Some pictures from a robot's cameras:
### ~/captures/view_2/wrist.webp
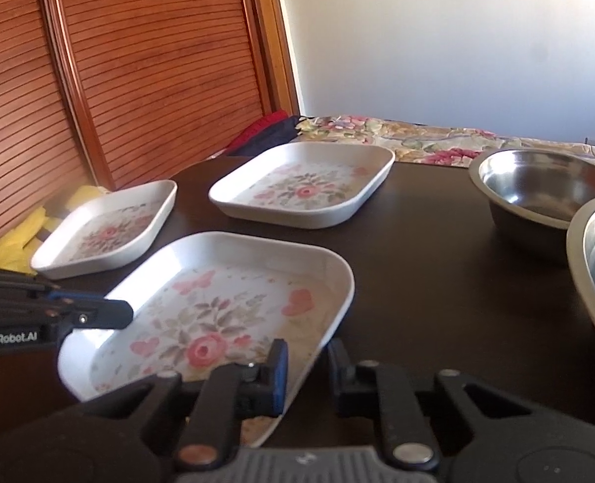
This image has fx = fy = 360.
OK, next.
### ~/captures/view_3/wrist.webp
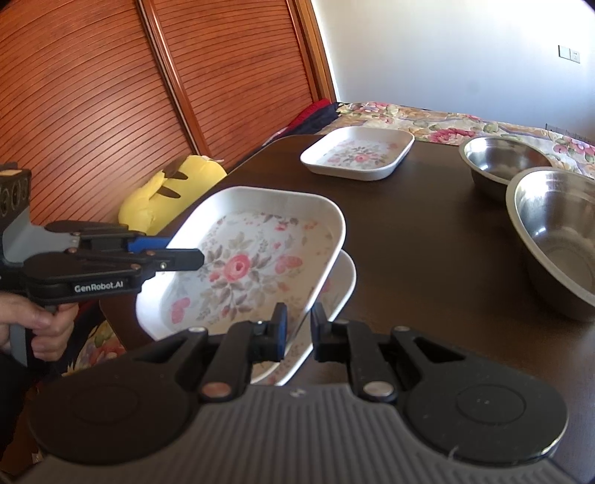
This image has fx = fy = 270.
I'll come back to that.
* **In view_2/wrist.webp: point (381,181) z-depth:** 30 centimetres
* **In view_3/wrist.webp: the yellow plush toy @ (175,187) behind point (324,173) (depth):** 36 centimetres
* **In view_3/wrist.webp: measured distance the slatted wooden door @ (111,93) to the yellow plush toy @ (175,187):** 38 centimetres
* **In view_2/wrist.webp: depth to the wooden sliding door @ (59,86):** 68 centimetres
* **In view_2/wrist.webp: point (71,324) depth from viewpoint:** 16 centimetres
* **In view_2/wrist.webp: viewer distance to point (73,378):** 15 centimetres
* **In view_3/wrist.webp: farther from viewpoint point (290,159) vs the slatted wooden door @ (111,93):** The slatted wooden door @ (111,93)
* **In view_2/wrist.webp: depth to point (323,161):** 38 centimetres
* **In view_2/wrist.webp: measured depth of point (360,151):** 36 centimetres
